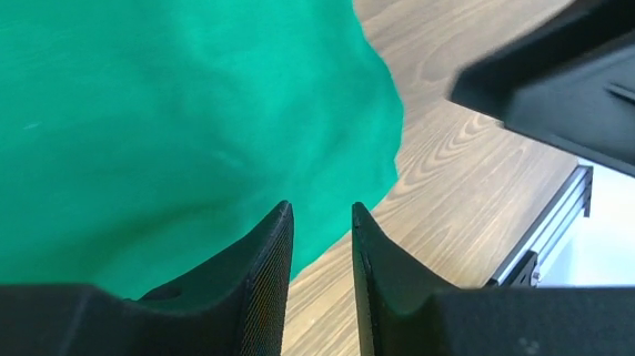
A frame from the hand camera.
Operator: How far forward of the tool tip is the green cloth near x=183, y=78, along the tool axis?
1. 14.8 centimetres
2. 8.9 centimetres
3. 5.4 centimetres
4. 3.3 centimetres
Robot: 3
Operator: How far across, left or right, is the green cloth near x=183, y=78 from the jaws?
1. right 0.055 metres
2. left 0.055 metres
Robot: 2
